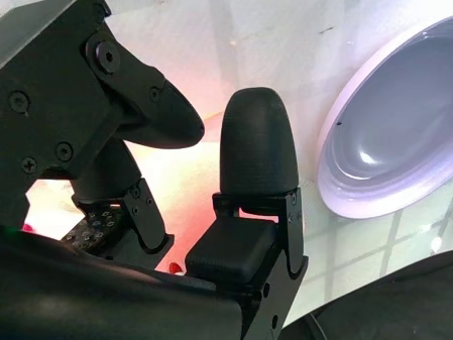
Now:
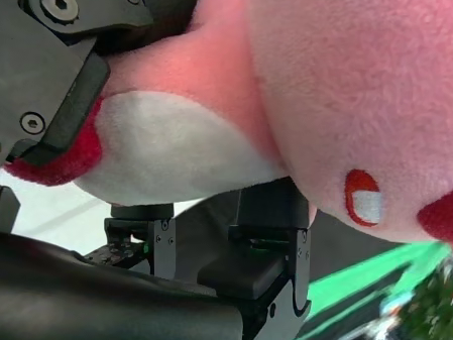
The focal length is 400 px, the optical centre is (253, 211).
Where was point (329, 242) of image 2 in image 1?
out of view
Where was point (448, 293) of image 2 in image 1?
out of view
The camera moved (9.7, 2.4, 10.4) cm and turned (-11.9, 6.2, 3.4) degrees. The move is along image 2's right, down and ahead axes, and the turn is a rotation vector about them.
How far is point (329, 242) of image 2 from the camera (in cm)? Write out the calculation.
Same point in image 1: out of view, so can't triangulate
Depth: about 78.5 cm
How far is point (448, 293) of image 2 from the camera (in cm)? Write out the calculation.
Same point in image 1: out of view, so can't triangulate
Depth: about 375.2 cm
